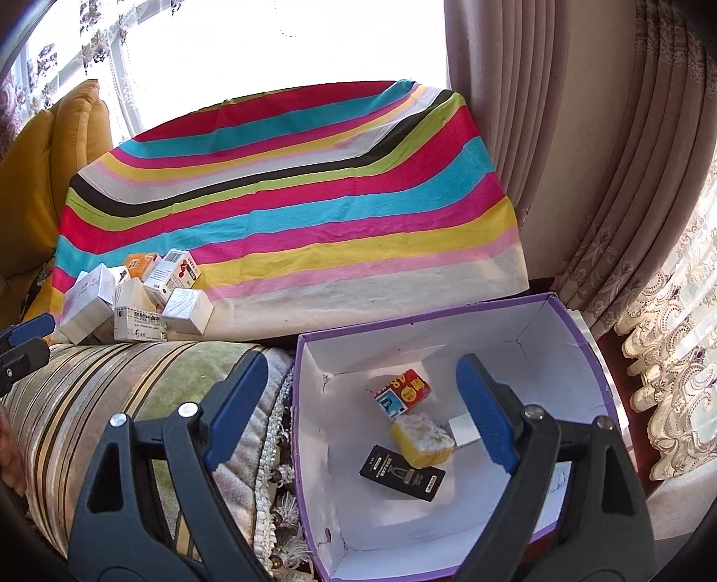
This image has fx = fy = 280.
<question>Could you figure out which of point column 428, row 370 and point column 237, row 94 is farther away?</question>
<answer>Point column 237, row 94</answer>
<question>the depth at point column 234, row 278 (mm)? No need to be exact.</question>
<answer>Around 314 mm</answer>
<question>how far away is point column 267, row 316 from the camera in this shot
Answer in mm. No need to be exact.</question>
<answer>Around 277 mm</answer>
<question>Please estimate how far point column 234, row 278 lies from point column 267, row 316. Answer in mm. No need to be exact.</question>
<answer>Around 80 mm</answer>
